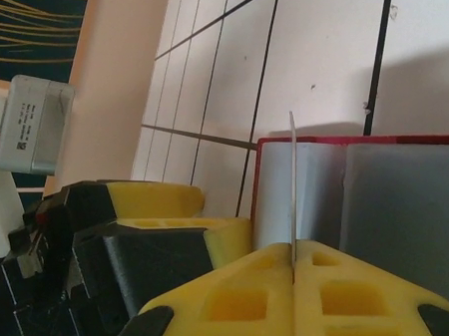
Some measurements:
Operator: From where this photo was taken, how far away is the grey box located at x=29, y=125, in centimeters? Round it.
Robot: 17 cm
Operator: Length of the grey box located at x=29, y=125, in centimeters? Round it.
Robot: 4 cm
